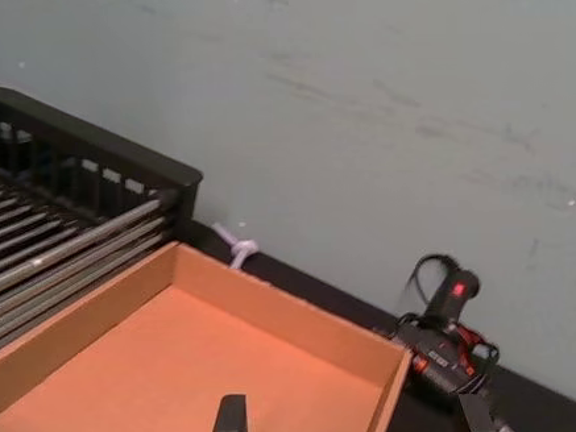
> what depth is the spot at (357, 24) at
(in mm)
410 mm
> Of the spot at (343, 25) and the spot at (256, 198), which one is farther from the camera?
The spot at (256, 198)
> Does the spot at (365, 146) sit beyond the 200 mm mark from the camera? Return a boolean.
True
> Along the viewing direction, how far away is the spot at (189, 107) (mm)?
505 mm
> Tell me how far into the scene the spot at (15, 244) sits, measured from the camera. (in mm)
410 mm
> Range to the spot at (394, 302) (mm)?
467 mm
